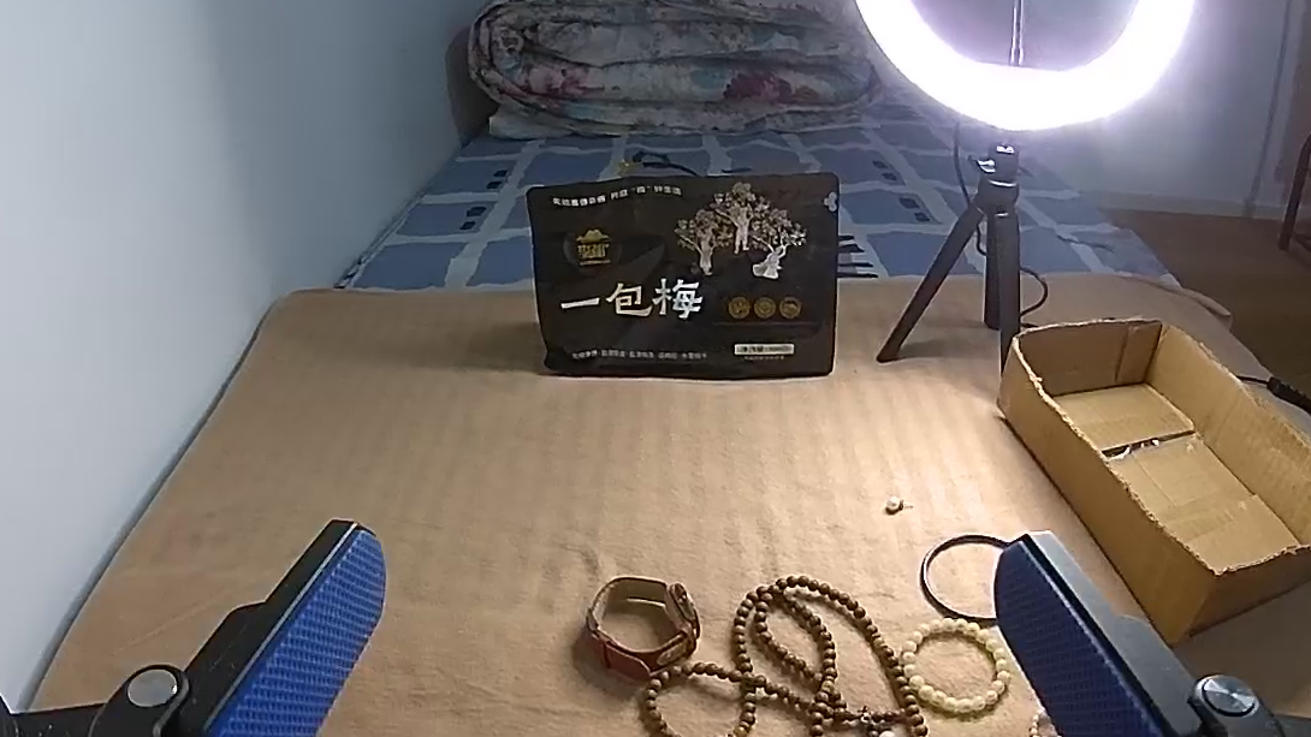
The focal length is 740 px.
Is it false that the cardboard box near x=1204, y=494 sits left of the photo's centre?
yes
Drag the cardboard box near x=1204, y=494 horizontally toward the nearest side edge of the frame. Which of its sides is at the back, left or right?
left
